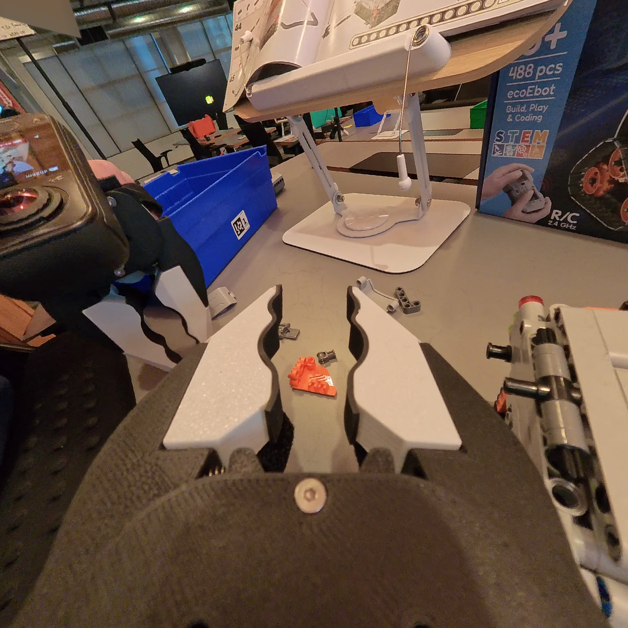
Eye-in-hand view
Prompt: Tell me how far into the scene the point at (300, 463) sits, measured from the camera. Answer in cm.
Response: 17.4 centimetres

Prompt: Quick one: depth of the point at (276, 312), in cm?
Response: 12.5 centimetres

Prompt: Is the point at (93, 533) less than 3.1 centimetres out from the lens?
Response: no

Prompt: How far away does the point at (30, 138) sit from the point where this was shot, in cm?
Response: 12.0 centimetres

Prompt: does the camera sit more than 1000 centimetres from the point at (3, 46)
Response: no

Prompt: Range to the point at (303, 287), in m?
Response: 0.311 metres

